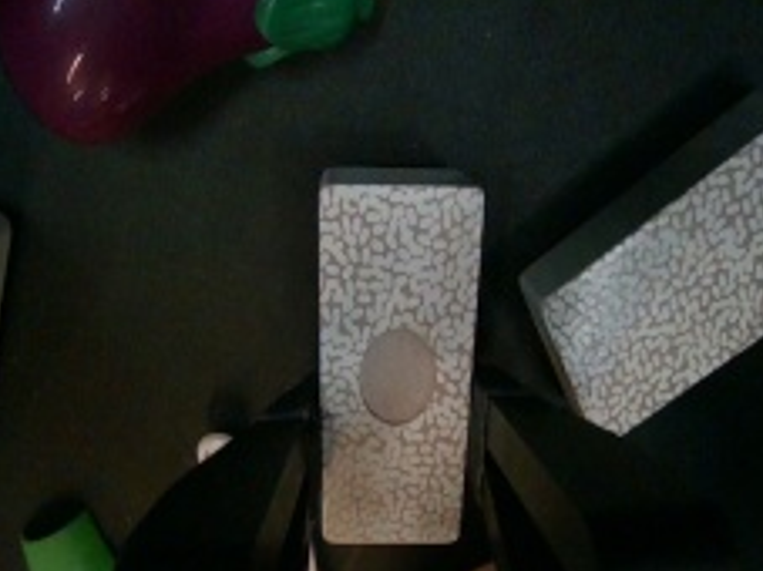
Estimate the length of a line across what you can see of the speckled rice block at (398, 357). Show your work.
True span ~ 3.5 cm
Opposite edges: (320, 357), (472, 357)
Span in the image = 472 - 320 = 152 px
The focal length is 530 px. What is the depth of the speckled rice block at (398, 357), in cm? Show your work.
Depth = focal length * true span / span in the image = 530 * 3.5 / 152 = 12.2 cm
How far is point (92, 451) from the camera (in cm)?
17.0
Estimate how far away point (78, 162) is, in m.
0.147
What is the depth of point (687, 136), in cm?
13.7
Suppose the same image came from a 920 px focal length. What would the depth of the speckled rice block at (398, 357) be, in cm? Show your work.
Depth = focal length * true span / span in the image = 920 * 3.5 / 152 = 21.2 cm
